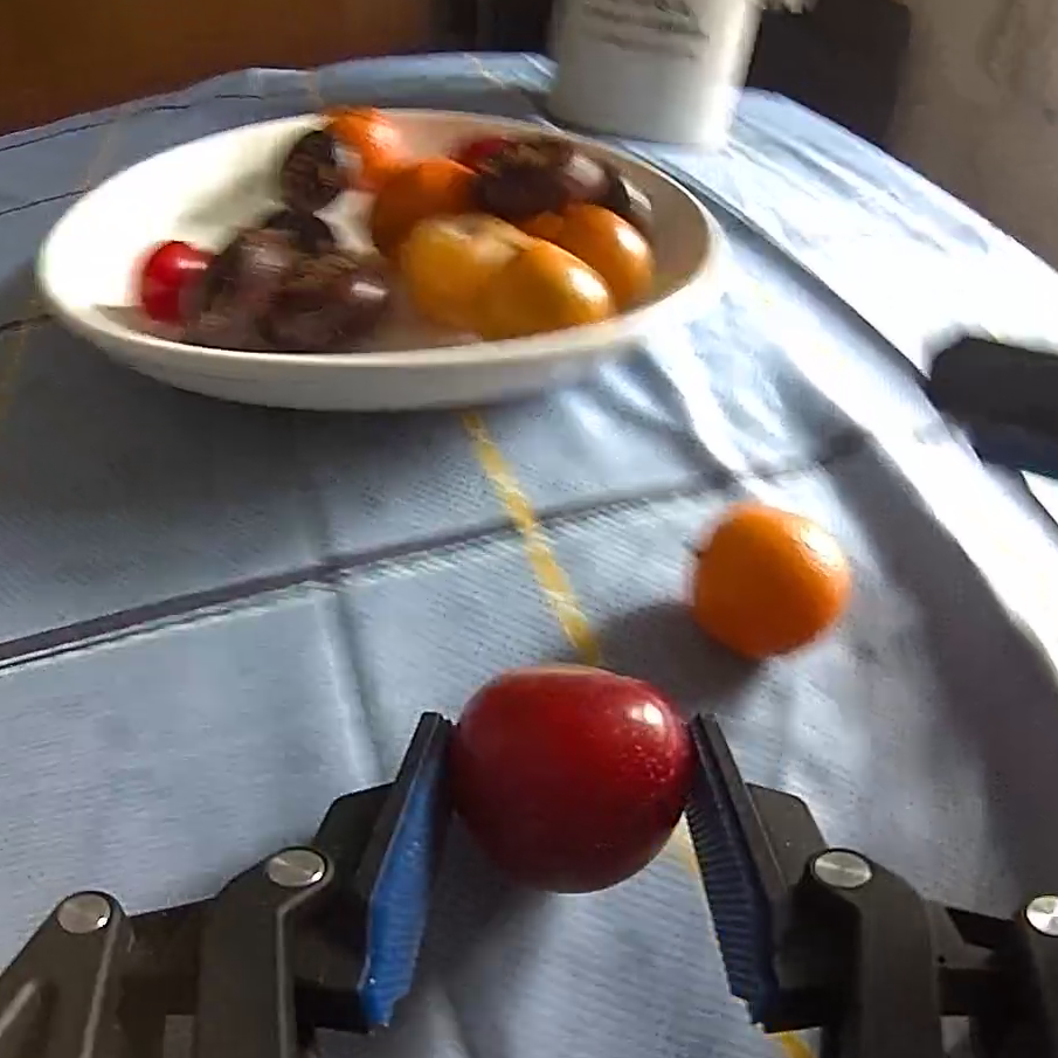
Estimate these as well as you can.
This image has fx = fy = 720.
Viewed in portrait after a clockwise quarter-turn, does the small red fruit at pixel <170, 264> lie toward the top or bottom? top
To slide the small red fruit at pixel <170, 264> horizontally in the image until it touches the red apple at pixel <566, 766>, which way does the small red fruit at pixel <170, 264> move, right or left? right
